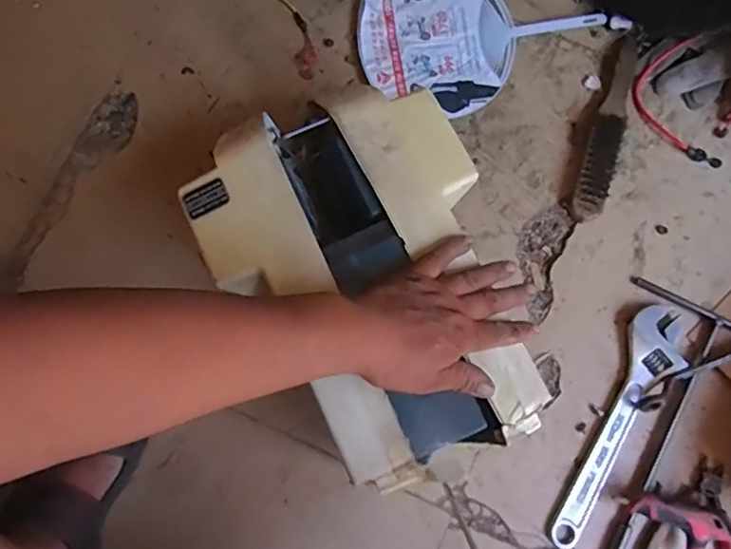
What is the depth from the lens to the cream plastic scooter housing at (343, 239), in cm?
58.0
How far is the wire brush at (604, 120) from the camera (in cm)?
70.5
